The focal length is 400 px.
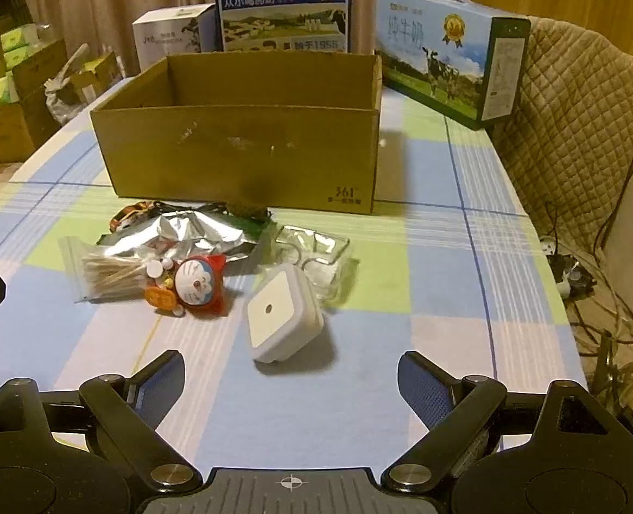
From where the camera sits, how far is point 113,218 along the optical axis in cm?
43.6

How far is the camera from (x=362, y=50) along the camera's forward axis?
4.739 feet

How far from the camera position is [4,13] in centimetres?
129.9

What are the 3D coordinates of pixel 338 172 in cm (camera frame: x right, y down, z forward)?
(2.4, -9.0, 42.7)

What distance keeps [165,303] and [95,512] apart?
0.319 meters

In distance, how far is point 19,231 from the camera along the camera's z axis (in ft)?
1.463

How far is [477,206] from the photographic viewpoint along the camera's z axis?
1.572ft

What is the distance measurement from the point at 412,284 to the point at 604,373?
422 millimetres

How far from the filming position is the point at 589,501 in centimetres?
4.4

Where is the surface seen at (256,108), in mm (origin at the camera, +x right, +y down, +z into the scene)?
(-58, -148, 384)

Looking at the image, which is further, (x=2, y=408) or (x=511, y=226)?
(x=511, y=226)

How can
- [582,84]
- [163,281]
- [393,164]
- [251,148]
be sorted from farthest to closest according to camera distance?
1. [582,84]
2. [393,164]
3. [251,148]
4. [163,281]

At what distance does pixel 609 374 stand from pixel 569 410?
617mm

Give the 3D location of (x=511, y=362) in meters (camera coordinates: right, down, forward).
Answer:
(0.169, 0.090, 0.314)

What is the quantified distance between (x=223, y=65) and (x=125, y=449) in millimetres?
602

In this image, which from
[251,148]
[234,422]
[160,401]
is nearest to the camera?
[160,401]

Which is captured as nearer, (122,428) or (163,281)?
(122,428)

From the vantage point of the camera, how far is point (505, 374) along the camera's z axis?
306 millimetres

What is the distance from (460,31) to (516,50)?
0.104 meters

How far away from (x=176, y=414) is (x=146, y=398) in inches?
8.34

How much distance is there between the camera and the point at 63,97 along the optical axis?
111.8 cm

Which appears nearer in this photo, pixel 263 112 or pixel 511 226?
pixel 263 112

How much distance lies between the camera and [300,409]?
0.949 ft
